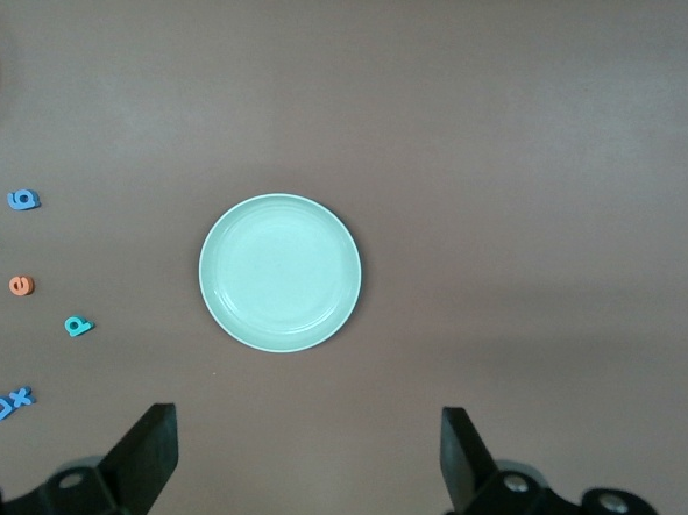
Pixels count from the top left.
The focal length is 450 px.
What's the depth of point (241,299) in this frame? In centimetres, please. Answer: 57.5 cm
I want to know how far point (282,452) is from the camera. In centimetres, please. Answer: 61.5 cm
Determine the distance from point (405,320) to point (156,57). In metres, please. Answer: 0.447 m
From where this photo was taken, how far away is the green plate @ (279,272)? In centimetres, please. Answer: 57.2 cm
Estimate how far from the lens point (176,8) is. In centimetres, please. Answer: 52.8 cm
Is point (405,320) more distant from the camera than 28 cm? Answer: yes
